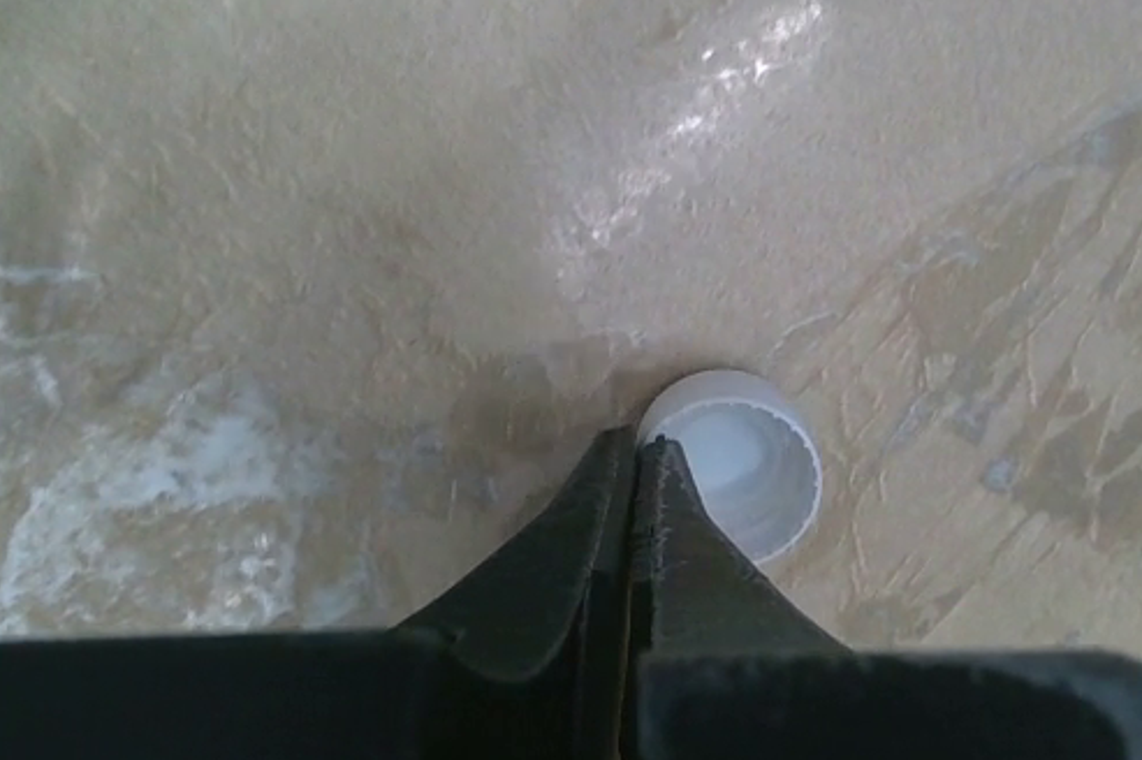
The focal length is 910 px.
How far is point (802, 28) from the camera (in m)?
0.146
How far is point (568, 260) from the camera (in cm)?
14.5
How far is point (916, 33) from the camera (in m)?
0.152
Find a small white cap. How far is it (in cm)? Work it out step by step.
Position in the image: (749, 443)
Endpoints: (677, 382), (810, 525)
Size in pixels = sqrt((810 - 677)**2 + (525 - 382)**2) = 195 px
Real size ~ 3.3 cm
Depth = focal length * real size / size in pixels = 910 * 3.3 / 195 = 15.4 cm
